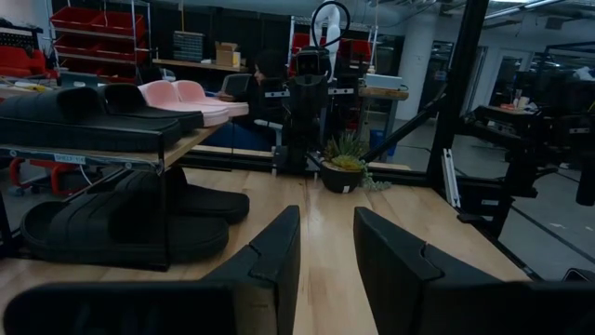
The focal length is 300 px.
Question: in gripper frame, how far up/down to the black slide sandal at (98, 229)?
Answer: It's 13.9 cm down in the gripper's frame.

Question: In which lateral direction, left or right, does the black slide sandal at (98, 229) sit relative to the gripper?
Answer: Left, that's it.

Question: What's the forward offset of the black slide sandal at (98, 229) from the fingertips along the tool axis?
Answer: Around 22.4 cm forward.

